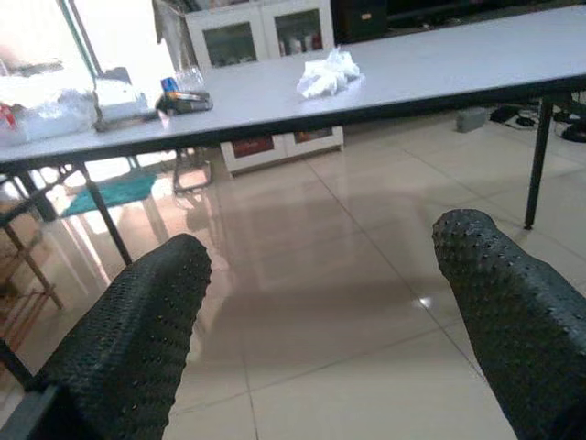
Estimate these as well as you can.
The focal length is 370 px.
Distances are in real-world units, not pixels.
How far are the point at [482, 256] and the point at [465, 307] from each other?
Estimated: 0.012 m.
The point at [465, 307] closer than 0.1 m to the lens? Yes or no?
Yes
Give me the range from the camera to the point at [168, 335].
Close to 0.073 m.
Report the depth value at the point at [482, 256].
That's 0.079 m.
